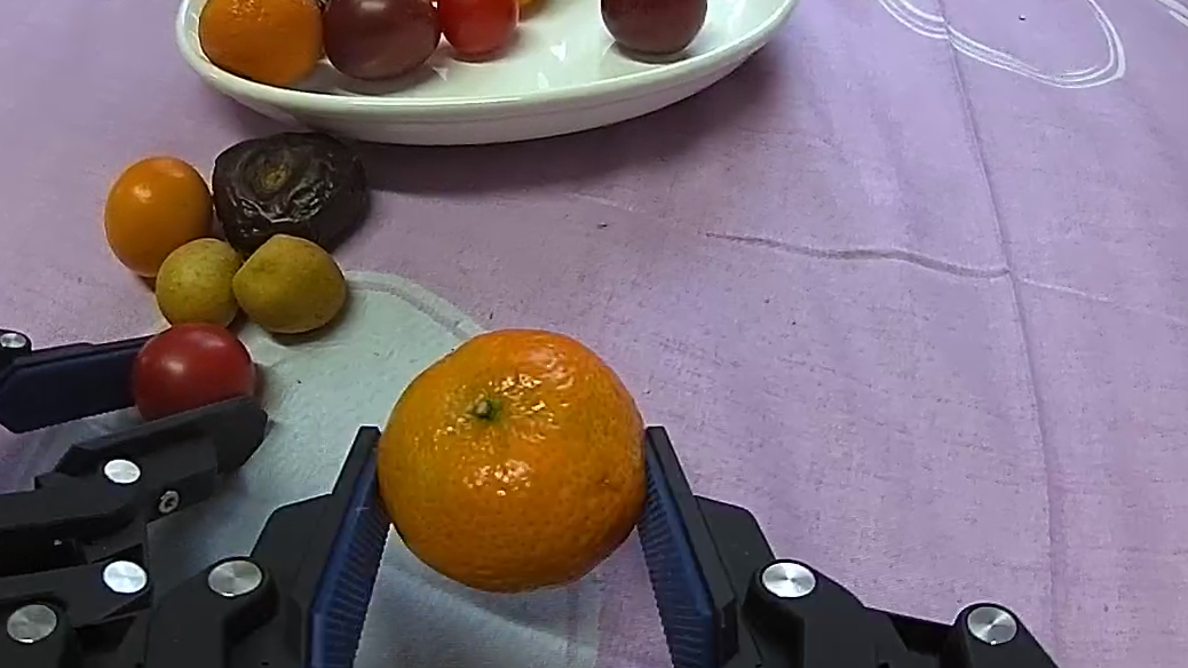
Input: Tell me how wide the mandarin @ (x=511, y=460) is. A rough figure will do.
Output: 4 centimetres
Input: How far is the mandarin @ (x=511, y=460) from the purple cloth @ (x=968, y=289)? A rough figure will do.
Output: 16 centimetres
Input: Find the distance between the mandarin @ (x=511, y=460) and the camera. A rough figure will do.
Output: 10 centimetres
